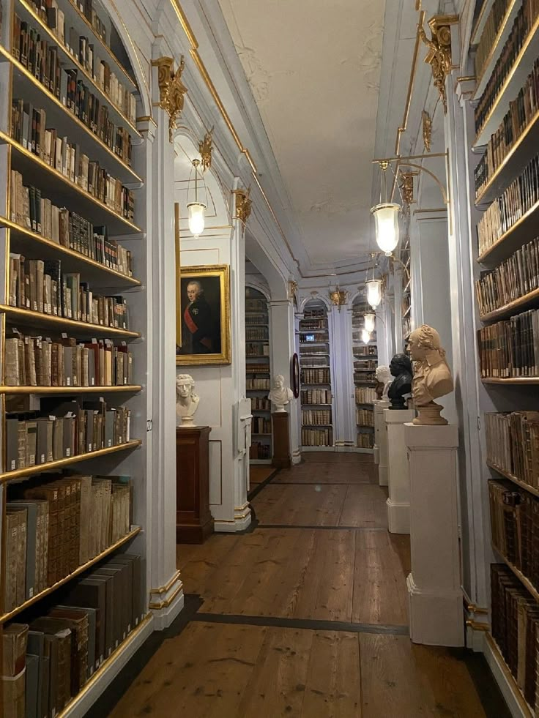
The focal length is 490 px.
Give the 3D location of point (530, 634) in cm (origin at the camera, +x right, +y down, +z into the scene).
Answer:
(97, 102, 181)

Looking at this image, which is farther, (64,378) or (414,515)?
(414,515)

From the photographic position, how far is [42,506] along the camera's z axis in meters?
1.80

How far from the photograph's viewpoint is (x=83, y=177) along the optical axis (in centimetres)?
221

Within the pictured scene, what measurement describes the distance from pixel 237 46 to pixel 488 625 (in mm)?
3895

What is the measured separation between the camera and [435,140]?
159 inches

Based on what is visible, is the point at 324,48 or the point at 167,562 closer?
the point at 167,562

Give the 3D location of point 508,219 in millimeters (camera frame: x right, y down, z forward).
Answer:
(1006, -589, 2061)

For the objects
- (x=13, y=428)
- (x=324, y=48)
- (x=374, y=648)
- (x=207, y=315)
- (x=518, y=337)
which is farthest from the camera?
(x=207, y=315)

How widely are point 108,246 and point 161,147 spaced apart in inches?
33.7

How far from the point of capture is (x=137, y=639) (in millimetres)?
2451

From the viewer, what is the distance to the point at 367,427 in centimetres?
973

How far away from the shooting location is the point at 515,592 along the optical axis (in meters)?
2.05

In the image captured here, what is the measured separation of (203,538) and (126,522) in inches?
74.5

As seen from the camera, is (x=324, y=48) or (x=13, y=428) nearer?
(x=13, y=428)

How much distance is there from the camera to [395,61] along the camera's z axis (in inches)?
141

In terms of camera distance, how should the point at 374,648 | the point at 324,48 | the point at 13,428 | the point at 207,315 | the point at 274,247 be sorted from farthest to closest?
the point at 274,247 → the point at 207,315 → the point at 324,48 → the point at 374,648 → the point at 13,428

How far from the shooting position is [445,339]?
465 centimetres

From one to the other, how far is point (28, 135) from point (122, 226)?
88cm

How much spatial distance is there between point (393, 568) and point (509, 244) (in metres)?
2.44

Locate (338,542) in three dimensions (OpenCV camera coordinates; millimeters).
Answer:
(585, 1555, 4141)

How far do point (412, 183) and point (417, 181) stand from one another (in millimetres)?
101

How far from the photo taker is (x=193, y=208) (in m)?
3.76
